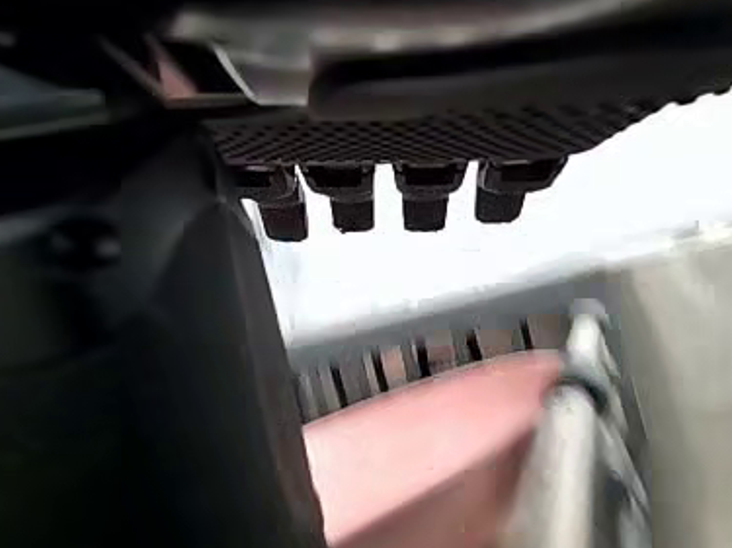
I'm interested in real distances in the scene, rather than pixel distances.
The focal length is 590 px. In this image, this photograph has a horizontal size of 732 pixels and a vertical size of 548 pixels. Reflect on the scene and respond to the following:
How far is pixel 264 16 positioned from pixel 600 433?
11.9cm

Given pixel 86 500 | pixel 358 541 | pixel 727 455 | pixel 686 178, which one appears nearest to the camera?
pixel 86 500

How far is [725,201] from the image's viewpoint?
1.258 ft

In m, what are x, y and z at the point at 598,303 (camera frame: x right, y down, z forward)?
(0.103, 0.013, 0.258)

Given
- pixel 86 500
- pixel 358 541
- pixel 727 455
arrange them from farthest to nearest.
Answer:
pixel 727 455 > pixel 358 541 > pixel 86 500

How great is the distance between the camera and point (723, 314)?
0.240 meters

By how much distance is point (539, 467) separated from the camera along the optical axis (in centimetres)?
11.9

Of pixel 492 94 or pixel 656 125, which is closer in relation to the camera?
pixel 492 94

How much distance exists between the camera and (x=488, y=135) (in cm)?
7.6

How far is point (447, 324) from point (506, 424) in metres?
0.132

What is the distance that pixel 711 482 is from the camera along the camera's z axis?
0.242 meters

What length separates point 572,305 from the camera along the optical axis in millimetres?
258

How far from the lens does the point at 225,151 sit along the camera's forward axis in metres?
0.075

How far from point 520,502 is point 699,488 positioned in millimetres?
182

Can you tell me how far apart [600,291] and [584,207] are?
17.4 cm

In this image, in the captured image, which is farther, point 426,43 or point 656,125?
point 656,125

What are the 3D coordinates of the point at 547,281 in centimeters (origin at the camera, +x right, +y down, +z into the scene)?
(8.1, 0.4, 26.0)

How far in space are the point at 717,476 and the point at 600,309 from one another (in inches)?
3.37

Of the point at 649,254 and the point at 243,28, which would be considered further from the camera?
the point at 649,254

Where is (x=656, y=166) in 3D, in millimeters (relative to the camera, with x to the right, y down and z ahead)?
(196, -71, 399)

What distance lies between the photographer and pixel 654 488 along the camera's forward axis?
0.252 metres

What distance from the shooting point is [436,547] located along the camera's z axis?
0.401ft

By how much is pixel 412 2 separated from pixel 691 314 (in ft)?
0.781
